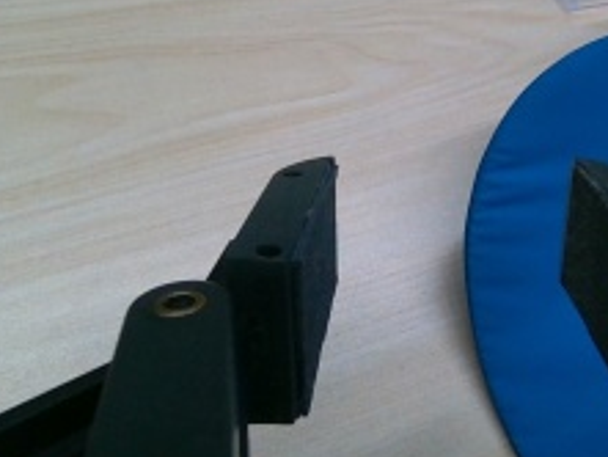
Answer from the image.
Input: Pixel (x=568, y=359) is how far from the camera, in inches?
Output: 5.8 in
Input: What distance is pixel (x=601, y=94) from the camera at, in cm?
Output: 15.4 cm
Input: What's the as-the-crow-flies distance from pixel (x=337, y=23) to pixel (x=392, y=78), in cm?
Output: 3.5 cm
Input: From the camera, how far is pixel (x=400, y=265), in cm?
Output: 16.8 cm
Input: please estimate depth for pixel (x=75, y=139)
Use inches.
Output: 7.5 in
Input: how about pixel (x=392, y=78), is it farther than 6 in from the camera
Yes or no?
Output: Yes
